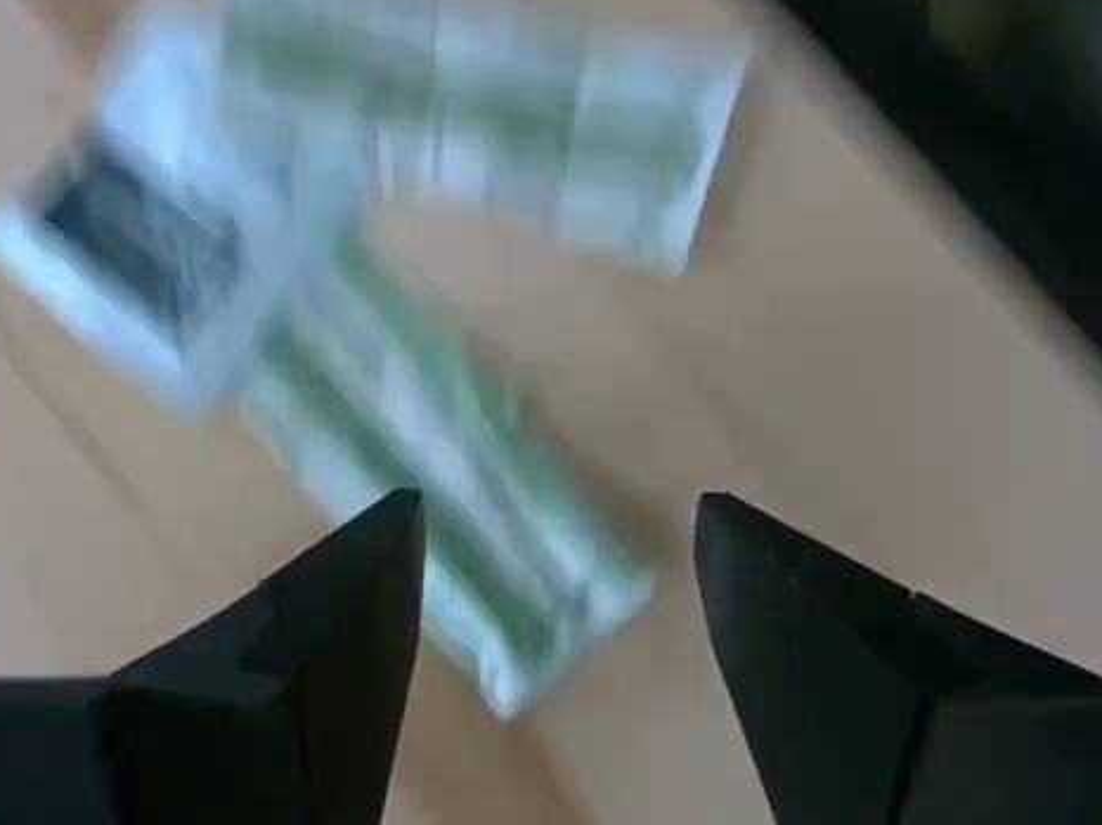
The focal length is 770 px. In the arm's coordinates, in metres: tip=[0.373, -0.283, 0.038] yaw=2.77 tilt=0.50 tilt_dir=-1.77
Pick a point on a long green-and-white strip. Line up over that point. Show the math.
Long green-and-white strip: at (455, 530)
Where the gripper would land: (575, 536)
Offset right in the picture ≈ -0.021 m
Offset up in the picture ≈ 0.001 m
Picture right, in the arm's axes = (cos(yaw), sin(yaw)) = (cos(2.77), sin(2.77)) = (-0.932, 0.363)
Picture up, in the arm's axes = (-sin(yaw), cos(yaw)) = (-0.363, -0.932)
Move = offset right × picture right + offset up × picture up = -0.021 × (-0.932, 0.363) + 0.001 × (-0.363, -0.932) = (0.019, -0.009) m
Target = tip + move = (0.373, -0.283) + (0.019, -0.009) = (0.392, -0.292) m
Length of the move = √(0.019² + (-0.009)²) = 0.021 m
Already lined up (within 0.02 m)? 0.021 ≥ 0.02, so no
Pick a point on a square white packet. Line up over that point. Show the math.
Square white packet: at (133, 211)
Where the gripper would land: (575, 536)
Offset right in the picture ≈ -0.080 m
Offset up in the picture ≈ 0.059 m
Picture right, in the arm's axes = (cos(yaw), sin(yaw)) = (cos(2.77), sin(2.77)) = (-0.932, 0.363)
Picture up, in the arm's axes = (-sin(yaw), cos(yaw)) = (-0.363, -0.932)
Move = offset right × picture right + offset up × picture up = -0.080 × (-0.932, 0.363) + 0.059 × (-0.363, -0.932) = (0.053, -0.084) m
Target = tip + move = (0.373, -0.283) + (0.053, -0.084) = (0.426, -0.367) m
Length of the move = √(0.053² + (-0.084)²) = 0.099 m
Already lined up (within 0.02 m)? 0.099 ≥ 0.02, so no
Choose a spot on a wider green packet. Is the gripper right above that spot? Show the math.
Wider green packet: at (488, 93)
Where the gripper would land: (575, 536)
Offset right in the picture ≈ -0.015 m
Offset up in the picture ≈ 0.079 m
Picture right, in the arm's axes = (cos(yaw), sin(yaw)) = (cos(2.77), sin(2.77)) = (-0.932, 0.363)
Picture up, in the arm's axes = (-sin(yaw), cos(yaw)) = (-0.363, -0.932)
Move = offset right × picture right + offset up × picture up = -0.015 × (-0.932, 0.363) + 0.079 × (-0.363, -0.932) = (-0.015, -0.079) m
Target = tip + move = (0.373, -0.283) + (-0.015, -0.079) = (0.358, -0.362) m
Length of the move = √((-0.015)² + (-0.079)²) = 0.080 m
Lined up (within 0.02 m)? 0.080 ≥ 0.02, so no
